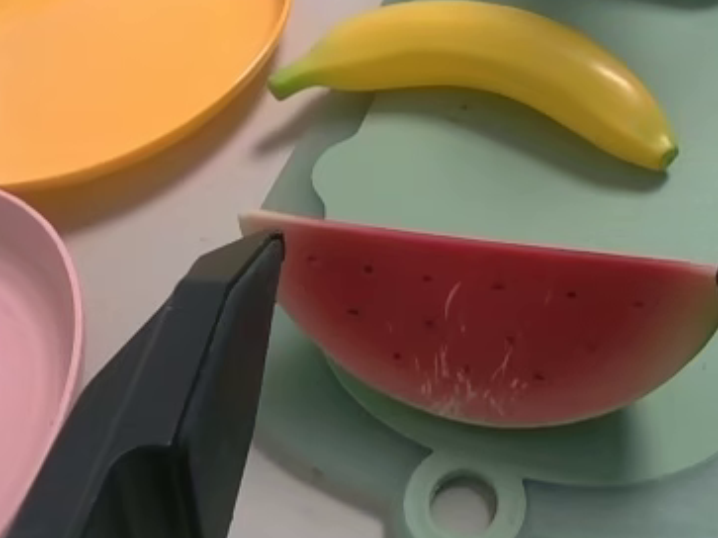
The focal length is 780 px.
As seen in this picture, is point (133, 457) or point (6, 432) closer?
point (133, 457)

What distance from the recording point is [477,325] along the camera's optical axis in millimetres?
198

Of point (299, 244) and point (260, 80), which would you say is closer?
point (299, 244)

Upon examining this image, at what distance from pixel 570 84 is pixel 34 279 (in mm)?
212

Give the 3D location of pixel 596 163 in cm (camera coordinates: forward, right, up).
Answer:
(28.6, 9.0, 4.0)

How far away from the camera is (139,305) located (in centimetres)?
29.7

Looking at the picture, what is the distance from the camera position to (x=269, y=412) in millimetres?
257

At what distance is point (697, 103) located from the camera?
29.3cm

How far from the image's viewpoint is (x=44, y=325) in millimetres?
292

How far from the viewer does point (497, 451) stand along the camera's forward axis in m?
0.22

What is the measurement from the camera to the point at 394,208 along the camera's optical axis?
29.3 centimetres

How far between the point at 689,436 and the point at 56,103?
307 mm

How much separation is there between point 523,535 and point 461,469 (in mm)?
24

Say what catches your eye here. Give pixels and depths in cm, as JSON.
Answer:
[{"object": "watermelon", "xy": [487, 337], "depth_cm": 19.8}]

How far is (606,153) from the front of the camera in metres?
0.29

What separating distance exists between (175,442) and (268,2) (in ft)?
1.09

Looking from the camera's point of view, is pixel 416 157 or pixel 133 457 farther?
pixel 416 157

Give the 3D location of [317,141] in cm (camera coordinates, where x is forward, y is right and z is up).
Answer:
(32.9, -1.7, 5.4)
